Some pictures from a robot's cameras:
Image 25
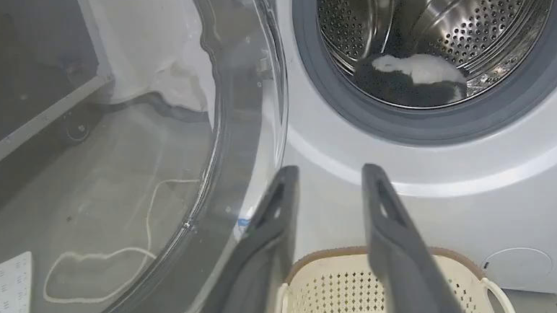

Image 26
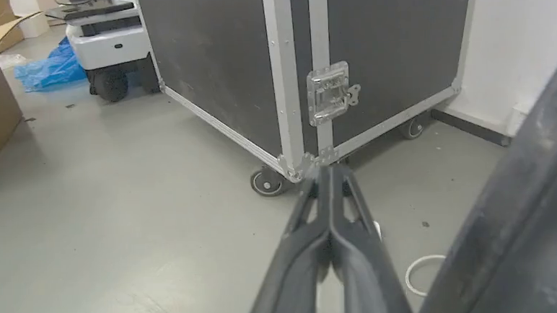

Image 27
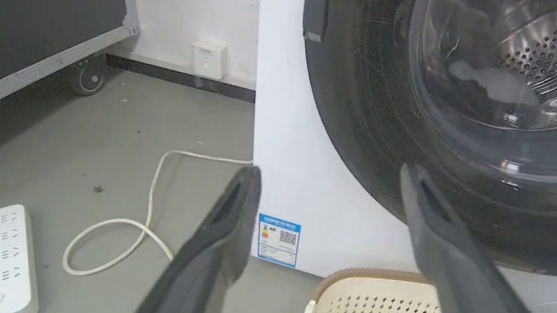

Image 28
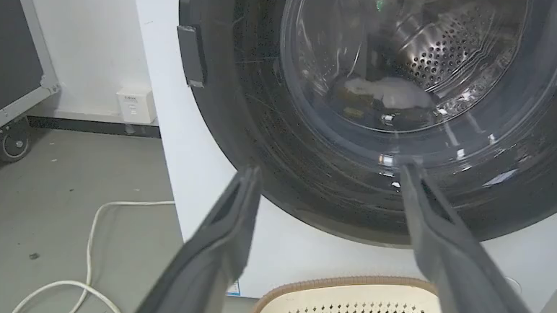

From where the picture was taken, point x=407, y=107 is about 43cm away.
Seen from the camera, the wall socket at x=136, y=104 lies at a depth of 112cm.
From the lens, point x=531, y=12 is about 33cm away.
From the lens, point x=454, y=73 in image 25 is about 57cm away.
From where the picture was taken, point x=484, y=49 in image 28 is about 37cm away.
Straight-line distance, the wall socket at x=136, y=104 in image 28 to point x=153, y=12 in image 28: 78cm.
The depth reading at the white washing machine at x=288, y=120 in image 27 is 44cm.
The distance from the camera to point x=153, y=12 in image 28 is 39cm.
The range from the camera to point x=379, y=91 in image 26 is 90cm.
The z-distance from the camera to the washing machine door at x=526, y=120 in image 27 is 36cm.
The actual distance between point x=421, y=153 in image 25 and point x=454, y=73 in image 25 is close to 19cm.
